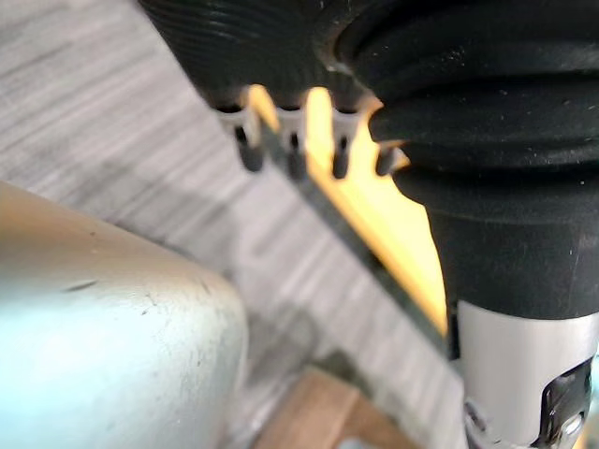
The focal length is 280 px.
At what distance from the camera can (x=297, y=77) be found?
3.34 inches

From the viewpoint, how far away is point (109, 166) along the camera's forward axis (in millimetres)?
490

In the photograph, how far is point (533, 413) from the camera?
0.065 metres

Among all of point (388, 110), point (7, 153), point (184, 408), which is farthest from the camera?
point (7, 153)

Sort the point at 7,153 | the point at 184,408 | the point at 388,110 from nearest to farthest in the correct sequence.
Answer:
the point at 388,110 < the point at 184,408 < the point at 7,153

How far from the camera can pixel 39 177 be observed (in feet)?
1.451

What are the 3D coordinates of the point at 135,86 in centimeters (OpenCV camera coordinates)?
(-32.1, -27.3, 52.5)

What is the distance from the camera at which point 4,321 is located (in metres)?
0.064

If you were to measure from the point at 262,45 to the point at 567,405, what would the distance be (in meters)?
0.110

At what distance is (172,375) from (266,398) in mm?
557

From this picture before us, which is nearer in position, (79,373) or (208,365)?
(79,373)

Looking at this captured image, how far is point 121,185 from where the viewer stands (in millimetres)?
496

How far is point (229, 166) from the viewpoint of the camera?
1.957 ft

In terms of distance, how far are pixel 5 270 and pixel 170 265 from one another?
44 mm

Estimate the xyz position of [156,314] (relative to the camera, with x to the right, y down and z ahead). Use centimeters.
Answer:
(-4.7, 2.5, 8.8)

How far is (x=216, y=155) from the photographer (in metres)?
0.586

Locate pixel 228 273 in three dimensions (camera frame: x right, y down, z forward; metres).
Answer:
(-0.160, 0.080, 0.567)

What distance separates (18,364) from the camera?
0.210 feet

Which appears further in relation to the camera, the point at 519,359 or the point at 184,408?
the point at 184,408

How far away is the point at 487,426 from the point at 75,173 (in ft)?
1.970

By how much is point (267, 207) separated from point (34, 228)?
548 mm

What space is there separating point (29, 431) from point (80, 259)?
43 millimetres

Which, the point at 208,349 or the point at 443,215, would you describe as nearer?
the point at 443,215
